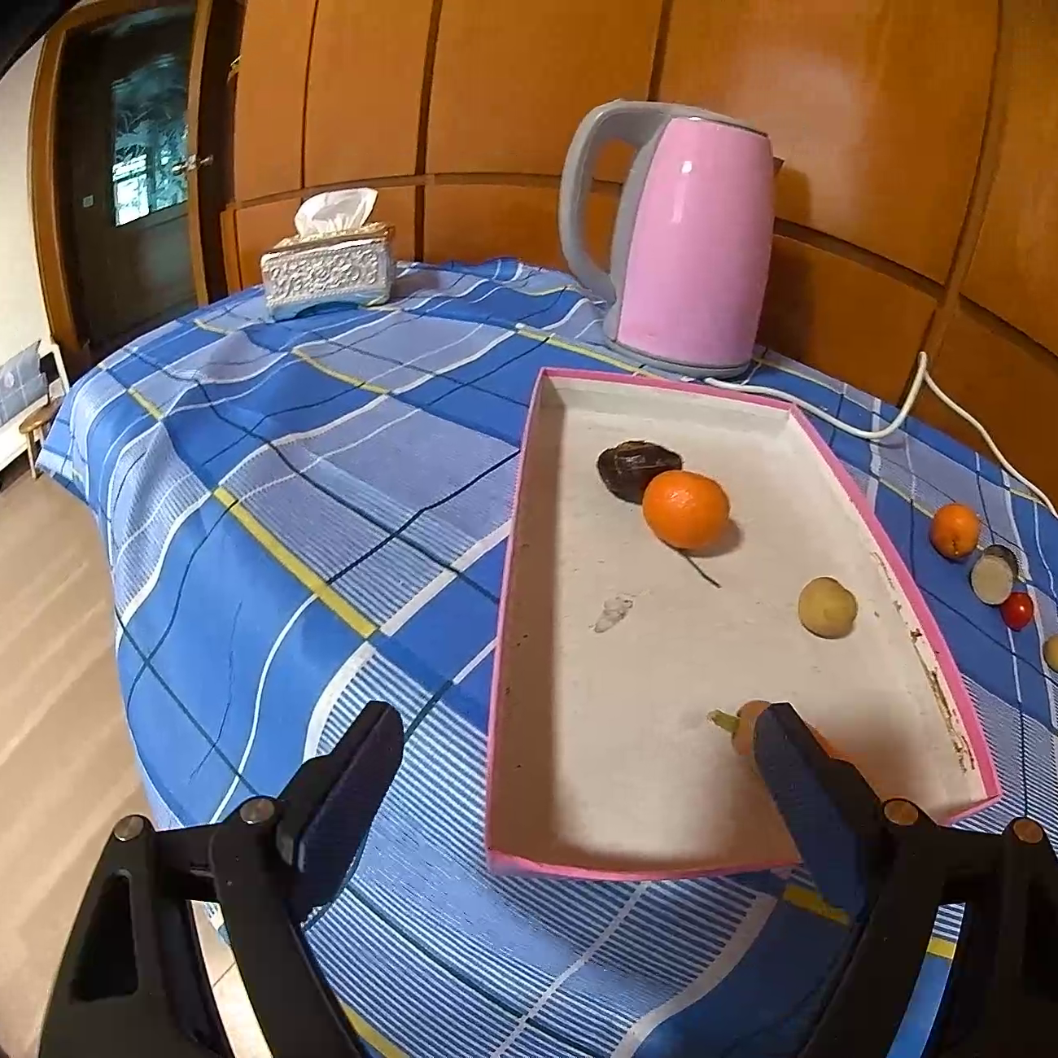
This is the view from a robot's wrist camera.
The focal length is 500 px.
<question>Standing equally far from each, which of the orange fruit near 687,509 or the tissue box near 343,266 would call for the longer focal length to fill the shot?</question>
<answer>The orange fruit.</answer>
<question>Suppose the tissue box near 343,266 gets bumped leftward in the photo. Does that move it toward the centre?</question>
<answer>No.</answer>
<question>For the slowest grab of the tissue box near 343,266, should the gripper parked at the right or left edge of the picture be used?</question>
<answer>Right.</answer>
